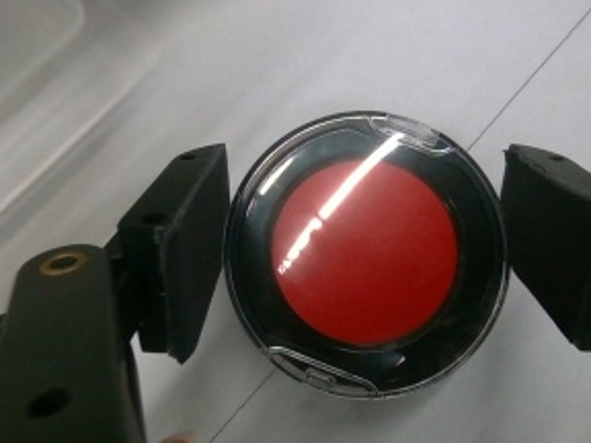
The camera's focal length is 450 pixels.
(1) Along the viewing direction, how far away is the round red case at x=368, y=253 (mm)? Digits only.
Solution: 88
(2) Depth reading at pixel x=575, y=56 (mm)? Digits only.
Solution: 125
(3) How far is pixel x=434, y=439 to pixel x=93, y=124 (mm)? Digits only.
Solution: 122
(4) distance the round red case at x=368, y=253 and pixel x=575, y=56
I need it in mm. Digits only.
Solution: 96
(5) Estimate the distance from the camera to pixel x=434, y=439. I need it in mm. Digits only.
Solution: 107
